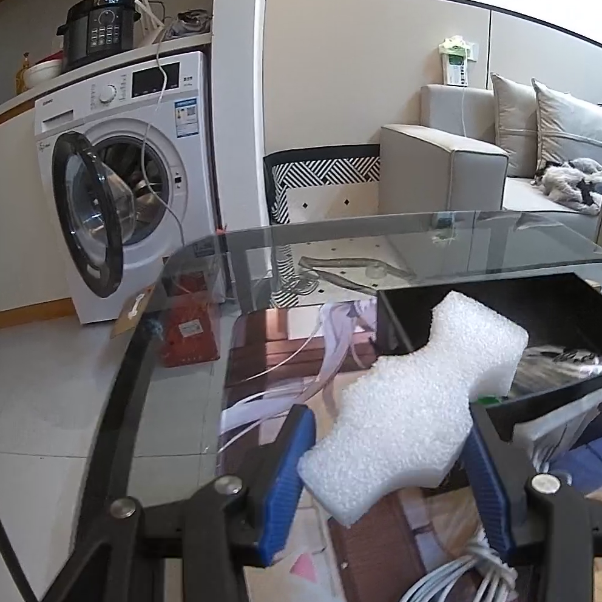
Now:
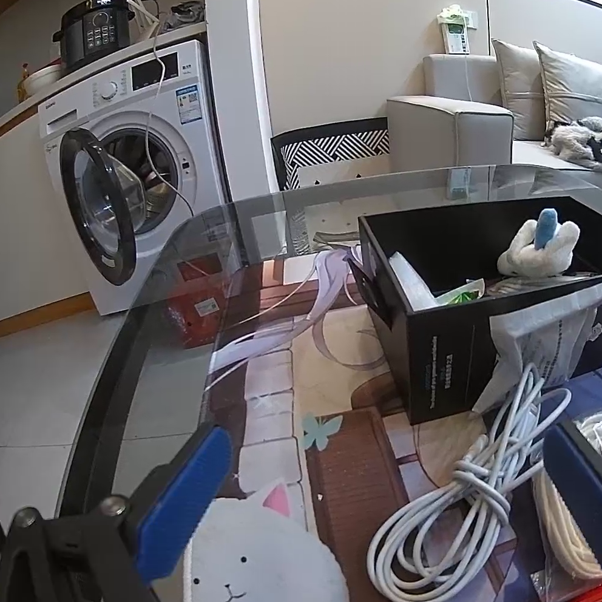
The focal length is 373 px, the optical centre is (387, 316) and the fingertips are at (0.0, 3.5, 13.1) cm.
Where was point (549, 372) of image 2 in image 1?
[551, 454]
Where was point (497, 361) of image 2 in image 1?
[512, 452]
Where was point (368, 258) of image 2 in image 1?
[386, 335]
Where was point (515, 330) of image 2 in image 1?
[534, 434]
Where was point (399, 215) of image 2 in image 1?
[414, 291]
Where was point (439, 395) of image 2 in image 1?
[452, 473]
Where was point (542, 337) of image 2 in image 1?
[555, 433]
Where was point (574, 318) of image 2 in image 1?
[581, 415]
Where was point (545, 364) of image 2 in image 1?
[549, 448]
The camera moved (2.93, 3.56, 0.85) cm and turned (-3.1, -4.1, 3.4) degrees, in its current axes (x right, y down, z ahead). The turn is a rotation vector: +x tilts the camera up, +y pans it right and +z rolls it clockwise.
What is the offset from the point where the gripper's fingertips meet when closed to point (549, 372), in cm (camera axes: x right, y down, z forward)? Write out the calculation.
Match in image 1: (551, 454)
Lens distortion: too large to triangulate
Estimated depth ≈ 17.5 cm
Right of the camera ≈ 8.2 cm
Down from the camera ≈ 2.9 cm
From the fingertips = (right, down, depth) - fingertips = (8.2, 2.9, 17.5) - (0.0, 3.5, 13.1) = (8.2, -0.6, 4.4) cm
Would closing now pinch that exact spot? no
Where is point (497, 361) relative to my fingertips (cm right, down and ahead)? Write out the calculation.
Match in image 1: (512, 452)
Lens distortion: too large to triangulate
Estimated depth ≈ 17.8 cm
Right of the camera ≈ 5.4 cm
Down from the camera ≈ 2.2 cm
From the fingertips = (right, down, depth) - fingertips = (5.4, 2.2, 17.8) - (0.0, 3.5, 13.1) = (5.4, -1.3, 4.7) cm
Would closing now pinch that exact spot? no
